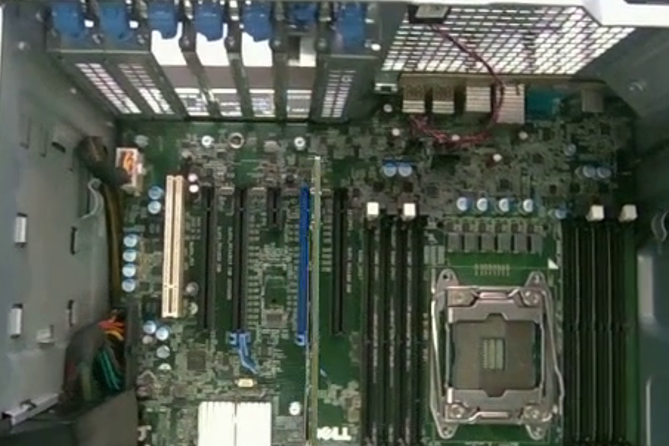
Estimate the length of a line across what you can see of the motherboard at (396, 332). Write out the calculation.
Actual span ≈ 30.5 cm
Endpoints: (136, 339), (632, 327)
Span in pixels = √((632 - 136)² + (339 - 327)²) = 496 px
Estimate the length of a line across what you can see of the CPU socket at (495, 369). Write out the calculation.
Actual span ≈ 8.2 cm
Endpoints: (495, 422), (497, 286)
Span in pixels = √((497 - 495)² + (422 - 286)²) = 136 px
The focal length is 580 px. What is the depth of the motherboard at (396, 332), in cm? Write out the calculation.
Distance from the camera = focal length · actual span / span in pixels = 580 · 30.5 / 496 = 35.7 cm
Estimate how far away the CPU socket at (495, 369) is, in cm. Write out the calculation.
Distance from the camera = focal length · actual span / span in pixels = 580 · 8.2 / 136 = 35.0 cm
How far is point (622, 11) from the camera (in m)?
0.233
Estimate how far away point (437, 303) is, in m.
0.359
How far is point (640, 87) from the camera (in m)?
0.299
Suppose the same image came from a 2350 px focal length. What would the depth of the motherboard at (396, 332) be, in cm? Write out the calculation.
Distance from the camera = focal length · actual span / span in pixels = 2350 · 30.5 / 496 = 144.5 cm
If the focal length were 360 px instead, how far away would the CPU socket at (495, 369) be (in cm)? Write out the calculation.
Distance from the camera = focal length · actual span / span in pixels = 360 · 8.2 / 136 = 21.7 cm
